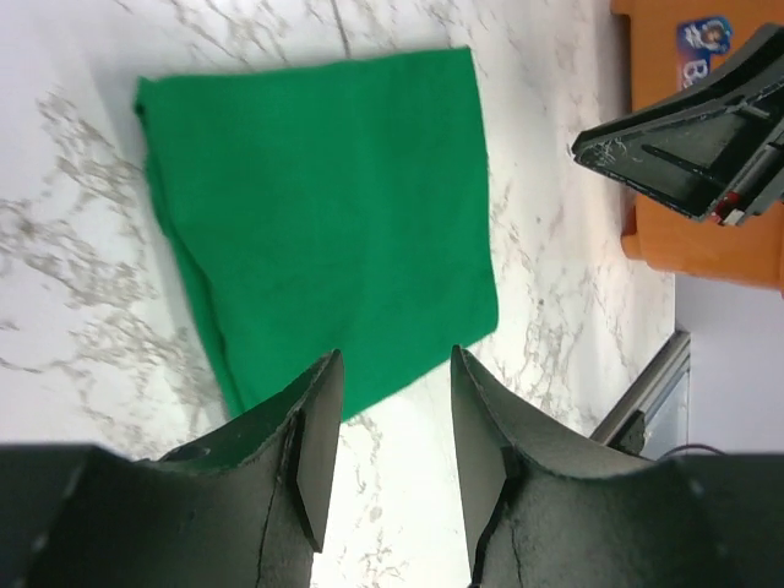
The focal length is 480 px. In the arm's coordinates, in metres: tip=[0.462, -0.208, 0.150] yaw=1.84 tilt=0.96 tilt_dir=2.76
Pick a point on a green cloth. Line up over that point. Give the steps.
Green cloth: at (320, 192)
Spot straight below the gripper: (241, 304)
Gap right in the image ≈ 0.047 m
Gap up in the image ≈ 0.054 m
Image right, in the arm's axes = (cos(yaw), sin(yaw)) = (cos(1.84), sin(1.84)) = (-0.266, 0.964)
Image up, in the arm's axes = (-sin(yaw), cos(yaw)) = (-0.964, -0.266)
Move = gap right × image right + gap up × image up = 0.047 × (-0.266, 0.964) + 0.054 × (-0.964, -0.266) = (-0.065, 0.031) m
Target = tip + move = (0.462, -0.208) + (-0.065, 0.031) = (0.397, -0.177) m
Distance to move = √((-0.065)² + 0.031²) = 0.072 m
Already lined up (within 0.02 m)? 0.072 ≥ 0.02, so no
